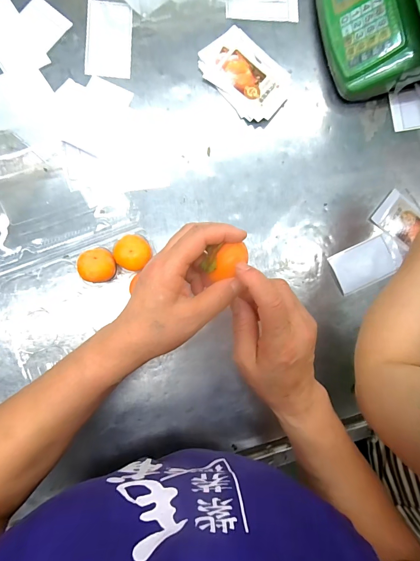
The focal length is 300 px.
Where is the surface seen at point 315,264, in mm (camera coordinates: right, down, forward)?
(170, -26, 482)

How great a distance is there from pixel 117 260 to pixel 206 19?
1.373 ft

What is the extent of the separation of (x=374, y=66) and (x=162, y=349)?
20.47 inches

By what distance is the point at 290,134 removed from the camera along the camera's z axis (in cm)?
49.1

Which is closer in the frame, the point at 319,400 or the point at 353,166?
the point at 319,400

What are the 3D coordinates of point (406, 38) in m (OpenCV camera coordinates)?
(0.282, -0.348, 0.429)

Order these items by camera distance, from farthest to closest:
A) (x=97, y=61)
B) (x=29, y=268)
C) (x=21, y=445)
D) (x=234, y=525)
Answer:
(x=97, y=61) → (x=29, y=268) → (x=21, y=445) → (x=234, y=525)

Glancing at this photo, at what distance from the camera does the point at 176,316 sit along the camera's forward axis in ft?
0.786

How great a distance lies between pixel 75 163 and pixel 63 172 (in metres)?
0.022

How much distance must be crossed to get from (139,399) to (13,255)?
0.890 ft

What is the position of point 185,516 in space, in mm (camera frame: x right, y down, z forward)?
(-18, 168, 212)

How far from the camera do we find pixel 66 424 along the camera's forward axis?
256 millimetres

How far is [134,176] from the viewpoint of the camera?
1.519 ft

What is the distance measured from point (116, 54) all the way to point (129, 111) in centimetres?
9.3

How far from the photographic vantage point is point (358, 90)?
1.556 feet

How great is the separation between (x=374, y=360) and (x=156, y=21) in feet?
1.891

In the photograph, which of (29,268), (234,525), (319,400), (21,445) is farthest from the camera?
(29,268)

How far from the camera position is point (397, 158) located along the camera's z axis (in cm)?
50.3

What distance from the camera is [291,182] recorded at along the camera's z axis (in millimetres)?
487

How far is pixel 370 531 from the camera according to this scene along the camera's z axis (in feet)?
0.908

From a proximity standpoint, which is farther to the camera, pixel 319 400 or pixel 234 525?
pixel 319 400

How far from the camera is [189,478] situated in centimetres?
25.2
